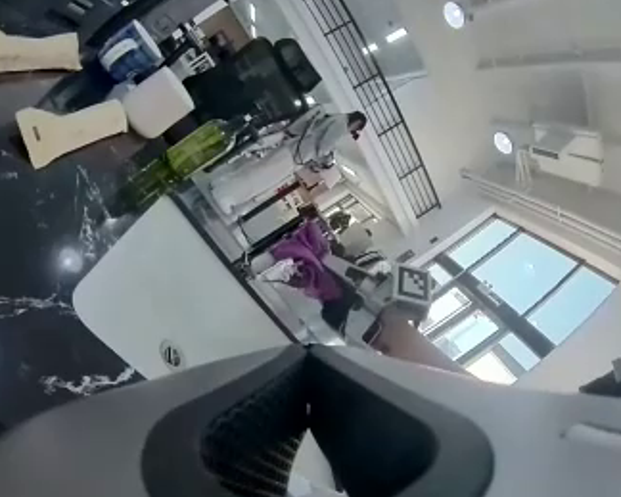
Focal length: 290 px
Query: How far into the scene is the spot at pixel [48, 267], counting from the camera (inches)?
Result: Close to 6.3 in.
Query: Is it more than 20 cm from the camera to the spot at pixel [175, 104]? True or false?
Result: True.
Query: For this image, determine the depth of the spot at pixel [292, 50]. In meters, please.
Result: It's roughly 1.420 m from the lens.
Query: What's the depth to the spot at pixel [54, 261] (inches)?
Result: It's 6.6 in away.
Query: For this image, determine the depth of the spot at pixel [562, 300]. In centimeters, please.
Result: The depth is 361.2 cm.
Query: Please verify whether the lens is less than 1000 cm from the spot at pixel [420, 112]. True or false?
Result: True.
